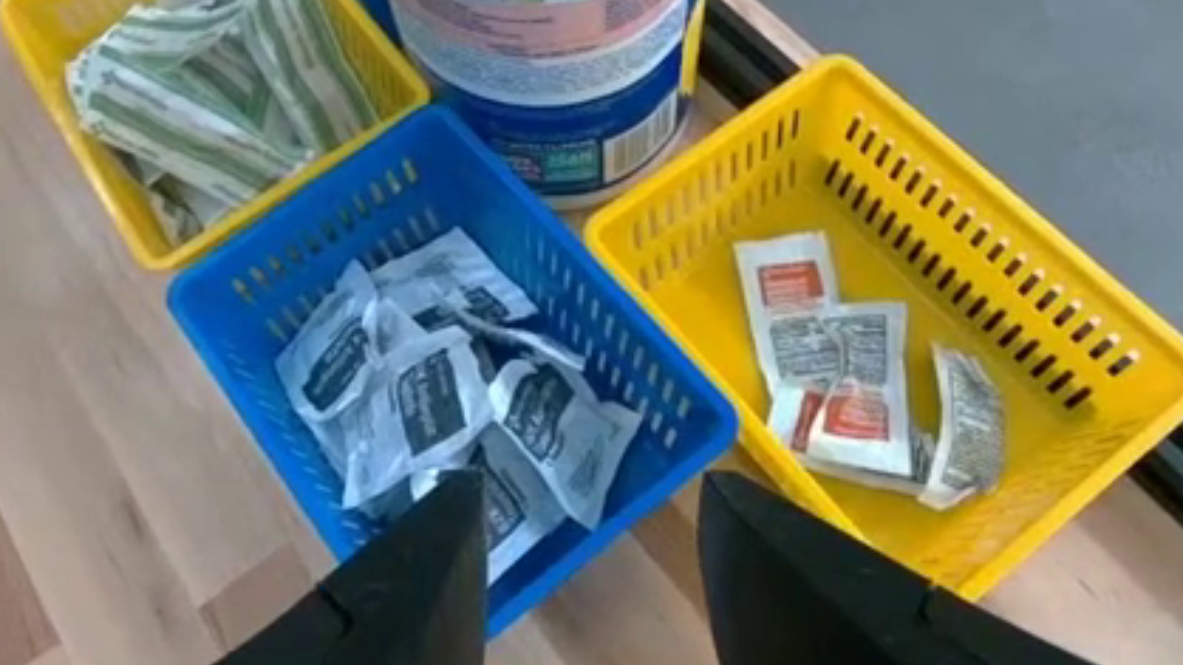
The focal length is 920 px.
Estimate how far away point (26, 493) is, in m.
0.332
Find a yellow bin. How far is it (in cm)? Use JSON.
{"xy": [830, 162], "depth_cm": 33.3}
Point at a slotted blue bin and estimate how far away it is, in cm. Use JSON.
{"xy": [423, 188], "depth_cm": 33.0}
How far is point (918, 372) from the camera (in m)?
0.311
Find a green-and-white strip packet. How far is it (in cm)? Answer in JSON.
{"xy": [290, 35], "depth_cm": 34.4}
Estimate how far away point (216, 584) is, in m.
0.312
